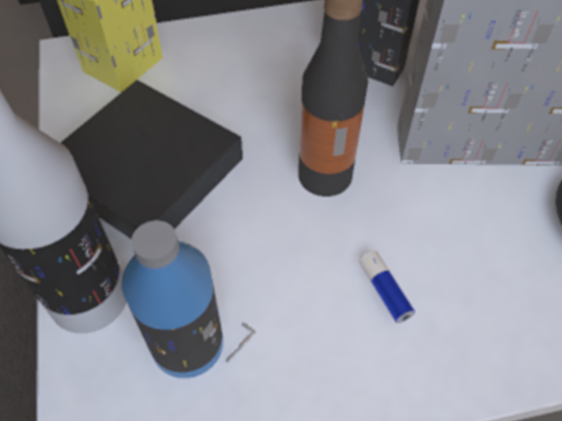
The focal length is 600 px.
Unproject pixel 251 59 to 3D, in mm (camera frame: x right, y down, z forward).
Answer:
(-37, -193, 762)

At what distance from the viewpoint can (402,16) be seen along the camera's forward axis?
652 millimetres

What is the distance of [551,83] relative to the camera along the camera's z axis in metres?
0.563

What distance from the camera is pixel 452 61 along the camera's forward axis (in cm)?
54.3

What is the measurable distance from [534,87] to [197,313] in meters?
0.380

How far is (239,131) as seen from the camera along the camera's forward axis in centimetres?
69.1

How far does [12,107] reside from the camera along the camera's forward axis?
154.9cm

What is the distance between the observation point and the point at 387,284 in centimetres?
55.3

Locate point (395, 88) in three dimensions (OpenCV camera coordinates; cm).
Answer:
(14.0, -14.8, 73.1)

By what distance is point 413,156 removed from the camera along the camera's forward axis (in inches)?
25.67

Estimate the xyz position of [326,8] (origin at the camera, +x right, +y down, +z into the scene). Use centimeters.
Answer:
(3.6, -15.9, 47.1)

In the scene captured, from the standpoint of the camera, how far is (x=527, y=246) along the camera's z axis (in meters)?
0.602

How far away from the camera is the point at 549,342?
0.543 meters

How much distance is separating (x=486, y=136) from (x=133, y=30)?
1.352ft

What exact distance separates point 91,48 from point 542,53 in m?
0.481
